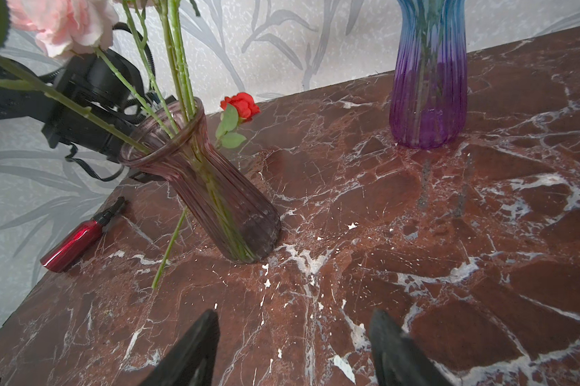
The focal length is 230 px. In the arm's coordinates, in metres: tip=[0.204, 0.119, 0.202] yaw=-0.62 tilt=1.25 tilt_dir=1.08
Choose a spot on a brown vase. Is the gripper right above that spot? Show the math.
Brown vase: at (232, 209)
Where the gripper would land: (363, 378)
Offset right in the picture ≈ -0.112 m
Offset up in the picture ≈ 0.153 m
Picture right, in the arm's axes = (cos(yaw), sin(yaw)) = (cos(-0.62), sin(-0.62)) = (0.814, -0.581)
Picture up, in the arm's axes = (-sin(yaw), cos(yaw)) = (0.581, 0.814)
Move = offset right × picture right + offset up × picture up = -0.112 × (0.814, -0.581) + 0.153 × (0.581, 0.814) = (-0.002, 0.190) m
Goal = tip + move = (0.204, 0.119) + (-0.002, 0.190) = (0.202, 0.309) m
Distance to move = √((-0.002)² + 0.190²) = 0.190 m
Lined up (within 0.02 m)? 0.190 ≥ 0.02, so no
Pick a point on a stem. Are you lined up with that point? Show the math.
Stem: at (159, 274)
Where the gripper would land: (363, 378)
Offset right in the picture ≈ -0.310 m
Offset up in the picture ≈ 0.147 m
Picture right, in the arm's axes = (cos(yaw), sin(yaw)) = (cos(-0.62), sin(-0.62)) = (0.814, -0.581)
Picture up, in the arm's axes = (-sin(yaw), cos(yaw)) = (0.581, 0.814)
Move = offset right × picture right + offset up × picture up = -0.310 × (0.814, -0.581) + 0.147 × (0.581, 0.814) = (-0.167, 0.300) m
Goal = tip + move = (0.204, 0.119) + (-0.167, 0.300) = (0.037, 0.419) m
Distance to move = √((-0.167)² + 0.300²) = 0.343 m
Lined up (within 0.02 m)? 0.343 ≥ 0.02, so no
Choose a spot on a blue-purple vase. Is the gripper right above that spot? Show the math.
Blue-purple vase: at (429, 92)
Where the gripper would land: (363, 378)
Offset right in the picture ≈ 0.162 m
Offset up in the picture ≈ 0.273 m
Picture right, in the arm's axes = (cos(yaw), sin(yaw)) = (cos(-0.62), sin(-0.62)) = (0.814, -0.581)
Picture up, in the arm's axes = (-sin(yaw), cos(yaw)) = (0.581, 0.814)
Move = offset right × picture right + offset up × picture up = 0.162 × (0.814, -0.581) + 0.273 × (0.581, 0.814) = (0.290, 0.128) m
Goal = tip + move = (0.204, 0.119) + (0.290, 0.128) = (0.494, 0.247) m
Distance to move = √(0.290² + 0.128²) = 0.317 m
Lined up (within 0.02 m)? 0.317 ≥ 0.02, so no
